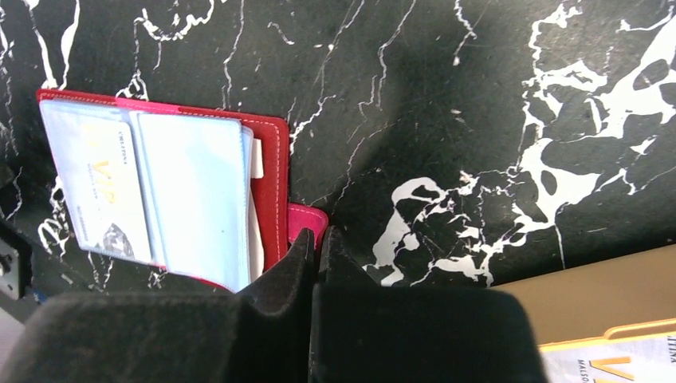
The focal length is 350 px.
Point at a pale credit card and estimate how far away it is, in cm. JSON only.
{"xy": [88, 131], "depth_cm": 18.3}
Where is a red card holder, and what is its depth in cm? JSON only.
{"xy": [269, 127], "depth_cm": 15.4}
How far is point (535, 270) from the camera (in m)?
0.141
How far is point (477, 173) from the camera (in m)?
0.134
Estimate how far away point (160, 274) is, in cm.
22.6
